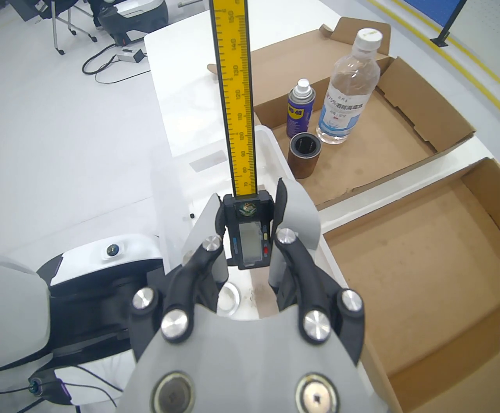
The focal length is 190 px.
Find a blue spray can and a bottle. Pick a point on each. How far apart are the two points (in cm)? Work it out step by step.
Blue spray can: at (301, 96), depth ≈ 29.4 cm
Bottle: at (354, 78), depth ≈ 24.6 cm
Gap in the image plane ≈ 6.1 cm
Depth gap = 29.4 - 24.6 = 4.8 cm
Distance = sqrt(gap in the image plane^2 + depth gap^2) = sqrt(6.1^2 + 4.8^2) = 7.8 cm
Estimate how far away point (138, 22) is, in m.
1.814
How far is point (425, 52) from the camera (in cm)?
154.1
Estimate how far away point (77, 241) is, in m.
1.145
